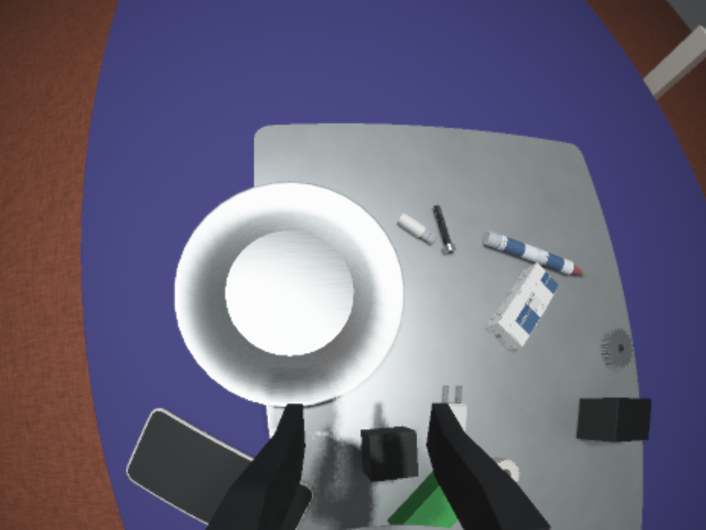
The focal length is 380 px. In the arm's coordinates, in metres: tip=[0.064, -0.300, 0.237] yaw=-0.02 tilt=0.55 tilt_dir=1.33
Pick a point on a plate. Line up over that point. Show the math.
Plate: at (289, 294)
Going straight down, the gripper lands at: (331, 405)
Gap right in the picture ≈ -0.036 m
Gap up in the picture ≈ 0.091 m
Picture right, in the arm's axes = (cos(yaw), sin(yaw)) = (cos(-0.02), sin(-0.02)) = (1.000, -0.020)
Picture up, in the arm's axes = (-sin(yaw), cos(yaw)) = (0.020, 1.000)
Move = gap right × picture right + gap up × picture up = -0.036 × (1.000, -0.020) + 0.091 × (0.020, 1.000) = (-0.034, 0.092) m
Target = tip + move = (0.064, -0.300) + (-0.034, 0.092) = (0.030, -0.208) m
Distance to move = √((-0.034)² + 0.092²) = 0.098 m
Lined up before the move (within 0.02 m)? 0.098 ≥ 0.02, so no
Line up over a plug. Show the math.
Plug: at (416, 229)
Going straight down, the gripper lands at: (331, 405)
Gap right in the picture ≈ 0.074 m
Gap up in the picture ≈ 0.156 m
Picture right, in the arm's axes = (cos(yaw), sin(yaw)) = (cos(-0.02), sin(-0.02)) = (1.000, -0.020)
Picture up, in the arm's axes = (-sin(yaw), cos(yaw)) = (0.020, 1.000)
Move = gap right × picture right + gap up × picture up = 0.074 × (1.000, -0.020) + 0.156 × (0.020, 1.000) = (0.077, 0.155) m
Target = tip + move = (0.064, -0.300) + (0.077, 0.155) = (0.141, -0.145) m
Distance to move = √(0.077² + 0.155²) = 0.173 m
Lined up before the move (within 0.02 m)? 0.173 ≥ 0.02, so no
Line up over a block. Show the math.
Block: at (390, 453)
Going straight down, the gripper lands at: (331, 405)
Gap right in the picture ≈ 0.041 m
Gap up in the picture ≈ -0.035 m
Picture right, in the arm's axes = (cos(yaw), sin(yaw)) = (cos(-0.02), sin(-0.02)) = (1.000, -0.020)
Picture up, in the arm's axes = (-sin(yaw), cos(yaw)) = (0.020, 1.000)
Move = gap right × picture right + gap up × picture up = 0.041 × (1.000, -0.020) + (-0.035) × (0.020, 1.000) = (0.040, -0.036) m
Target = tip + move = (0.064, -0.300) + (0.040, -0.036) = (0.104, -0.336) m
Distance to move = √(0.040² + (-0.036)²) = 0.054 m
Lined up before the move (within 0.02 m)? 0.054 ≥ 0.02, so no
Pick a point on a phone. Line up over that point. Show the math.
Phone: at (198, 471)
Going straight down, the gripper lands at: (331, 405)
Gap right in the picture ≈ -0.109 m
Gap up in the picture ≈ -0.058 m
Picture right, in the arm's axes = (cos(yaw), sin(yaw)) = (cos(-0.02), sin(-0.02)) = (1.000, -0.020)
Picture up, in the arm's axes = (-sin(yaw), cos(yaw)) = (0.020, 1.000)
Move = gap right × picture right + gap up × picture up = -0.109 × (1.000, -0.020) + (-0.058) × (0.020, 1.000) = (-0.110, -0.056) m
Target = tip + move = (0.064, -0.300) + (-0.110, -0.056) = (-0.046, -0.356) m
Distance to move = √((-0.110)² + (-0.056)²) = 0.123 m
Lined up before the move (within 0.02 m)? 0.123 ≥ 0.02, so no
